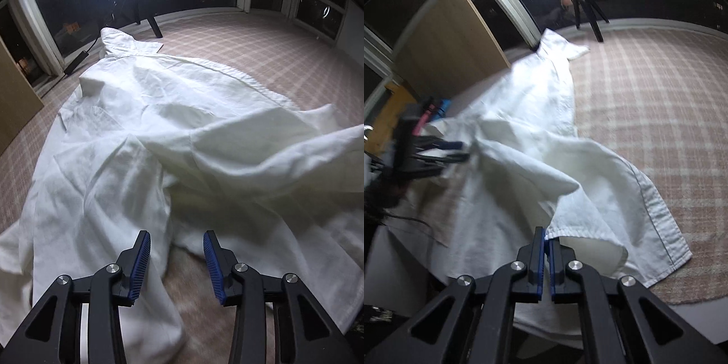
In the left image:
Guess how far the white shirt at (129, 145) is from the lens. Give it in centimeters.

Roughly 14.3 centimeters

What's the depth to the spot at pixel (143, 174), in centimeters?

Roughly 14.1 centimeters

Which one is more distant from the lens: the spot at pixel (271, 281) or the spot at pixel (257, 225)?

The spot at pixel (257, 225)

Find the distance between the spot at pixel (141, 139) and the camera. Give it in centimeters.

Roughly 14.3 centimeters

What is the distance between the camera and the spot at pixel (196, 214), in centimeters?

Roughly 15.8 centimeters

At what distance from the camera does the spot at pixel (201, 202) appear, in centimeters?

Roughly 15.7 centimeters

